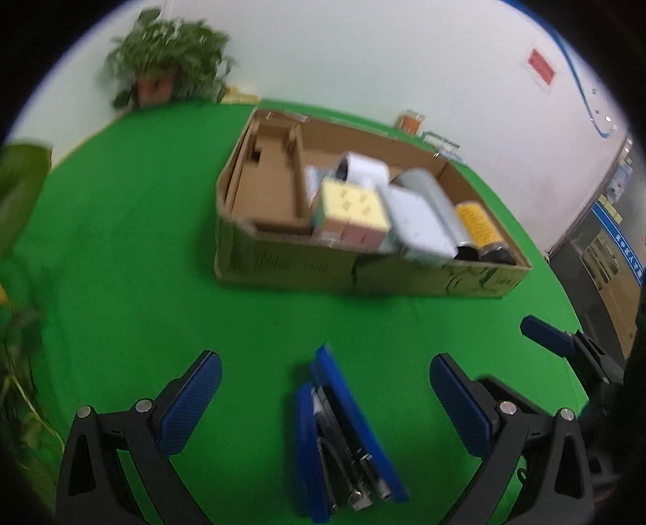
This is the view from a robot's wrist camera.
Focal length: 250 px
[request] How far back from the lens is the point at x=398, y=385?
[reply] The point at x=398, y=385 sits 21.7 centimetres from the camera.
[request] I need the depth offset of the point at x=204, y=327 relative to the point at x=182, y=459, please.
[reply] From the viewpoint, the point at x=204, y=327 is farther than the point at x=182, y=459 by approximately 7.3 centimetres.
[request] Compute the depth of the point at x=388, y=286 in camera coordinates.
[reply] Seen from the camera, the point at x=388, y=286 lies at a depth of 26.4 centimetres.
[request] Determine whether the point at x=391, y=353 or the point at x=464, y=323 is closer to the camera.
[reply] Looking at the point at x=391, y=353 and the point at x=464, y=323, the camera sits closer to the point at x=391, y=353.
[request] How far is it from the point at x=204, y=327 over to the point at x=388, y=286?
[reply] The vector from the point at x=204, y=327 to the point at x=388, y=286 has a length of 19.1 centimetres.
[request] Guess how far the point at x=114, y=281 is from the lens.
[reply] The camera is separated from the point at x=114, y=281 by 19.2 centimetres.
